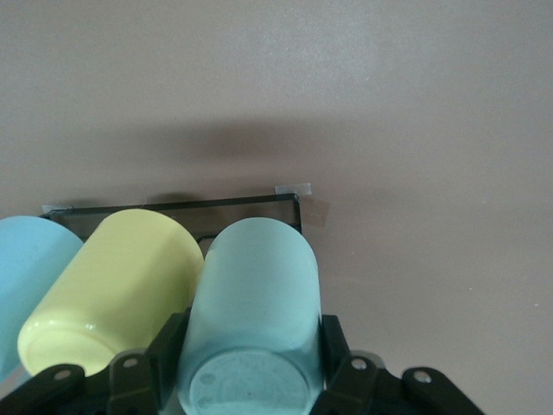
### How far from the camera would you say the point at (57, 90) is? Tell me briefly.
The point at (57, 90) sits 26.2 centimeters from the camera.

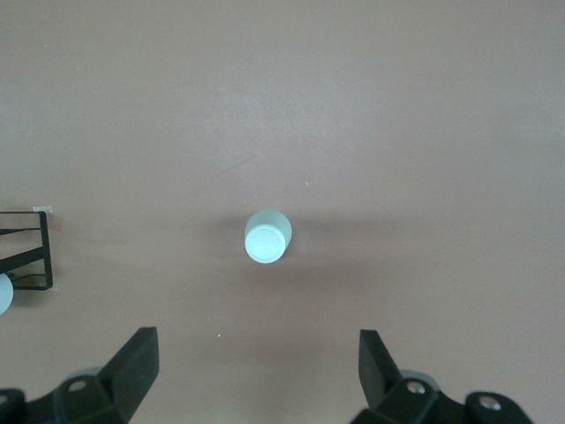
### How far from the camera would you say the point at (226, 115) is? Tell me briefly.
The point at (226, 115) sits 53.0 centimeters from the camera.

